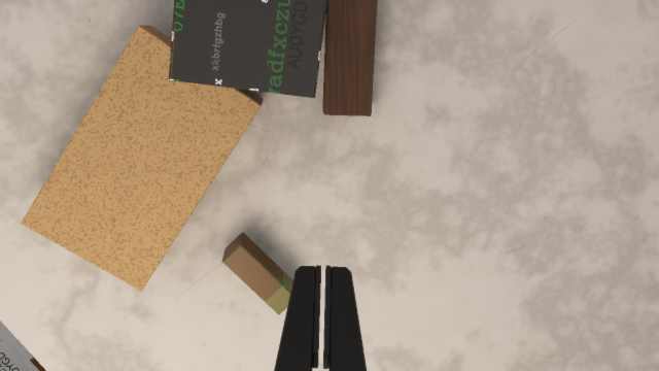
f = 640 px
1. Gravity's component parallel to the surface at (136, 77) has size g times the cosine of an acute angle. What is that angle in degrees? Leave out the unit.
90
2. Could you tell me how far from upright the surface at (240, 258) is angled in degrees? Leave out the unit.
90
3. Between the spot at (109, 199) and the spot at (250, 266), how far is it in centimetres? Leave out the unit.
9.9
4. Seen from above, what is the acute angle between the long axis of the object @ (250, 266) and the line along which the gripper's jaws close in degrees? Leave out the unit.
46
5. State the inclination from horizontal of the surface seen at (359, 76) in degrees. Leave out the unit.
0
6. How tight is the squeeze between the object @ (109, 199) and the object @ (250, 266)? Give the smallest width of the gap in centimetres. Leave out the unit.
3.4
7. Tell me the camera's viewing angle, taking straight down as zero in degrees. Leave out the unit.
14
